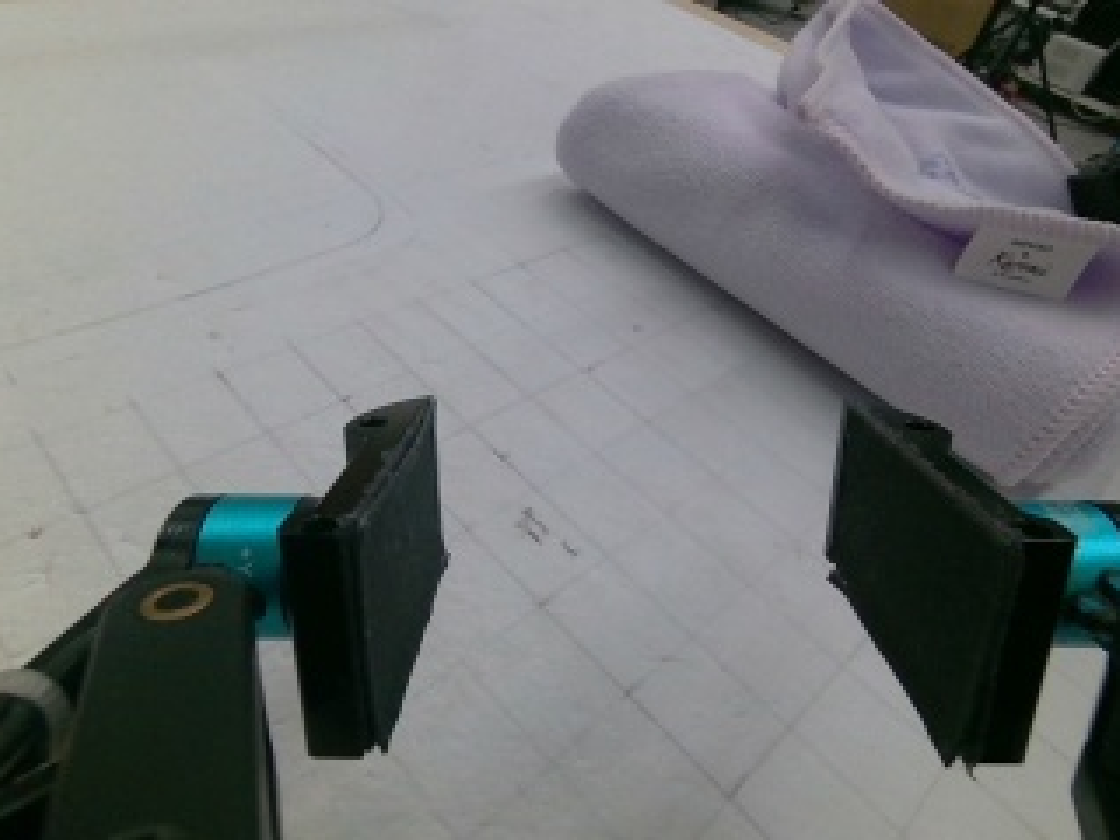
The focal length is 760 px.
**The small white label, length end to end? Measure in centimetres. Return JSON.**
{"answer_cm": 3}

